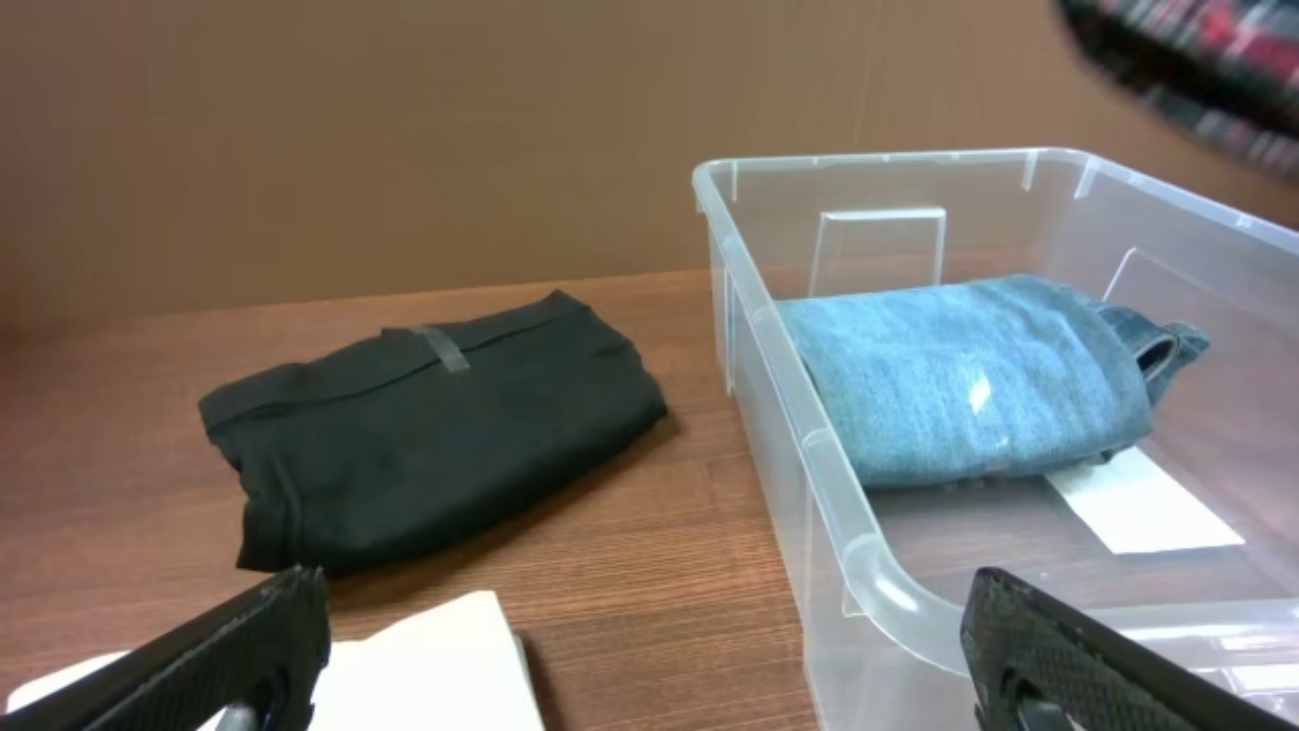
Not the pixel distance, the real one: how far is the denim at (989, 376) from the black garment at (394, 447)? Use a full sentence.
Going straight from the denim at (989, 376) to the black garment at (394, 447) covers 31.4 cm.
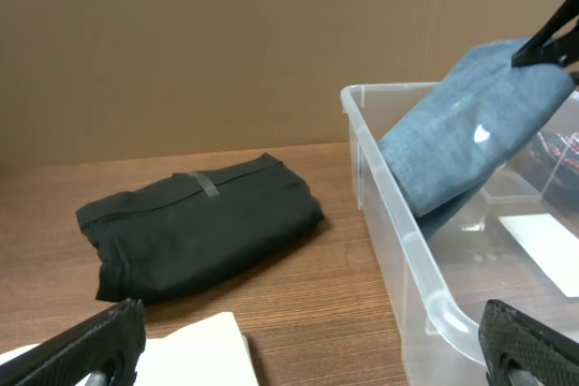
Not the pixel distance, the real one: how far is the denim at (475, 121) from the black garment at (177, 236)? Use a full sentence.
Going straight from the denim at (475, 121) to the black garment at (177, 236) covers 29.5 cm.
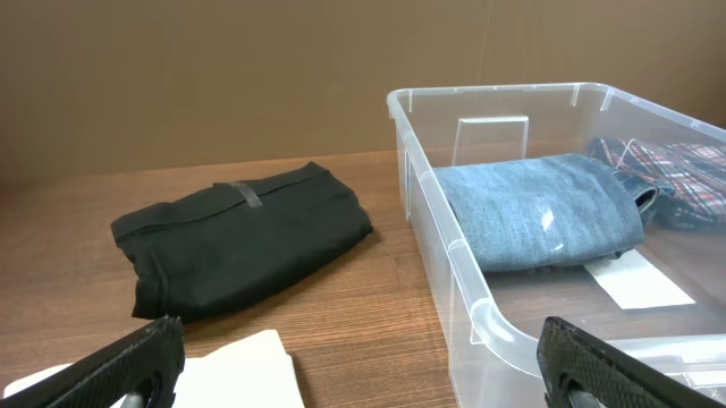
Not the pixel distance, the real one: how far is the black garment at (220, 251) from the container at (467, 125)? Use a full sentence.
Going straight from the black garment at (220, 251) to the container at (467, 125) covers 32.6 cm.
